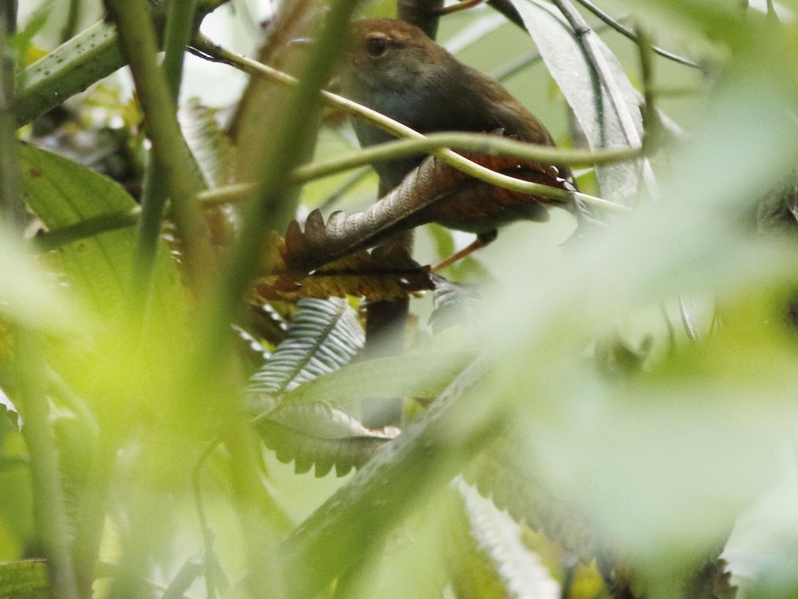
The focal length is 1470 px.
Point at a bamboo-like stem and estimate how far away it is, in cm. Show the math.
Pixel: (413, 134)
Edges: (197, 46), (620, 208)
Size in pixels = √((620 − 197)² + (208 − 46)²) = 453 px
Real size ≈ 16.1 cm
Depth = focal length × real size ÷ size in pixels = 1470 × 16.1 ÷ 453 = 52.2 cm
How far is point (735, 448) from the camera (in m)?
0.291
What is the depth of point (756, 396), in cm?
29.9
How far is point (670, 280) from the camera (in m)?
0.299
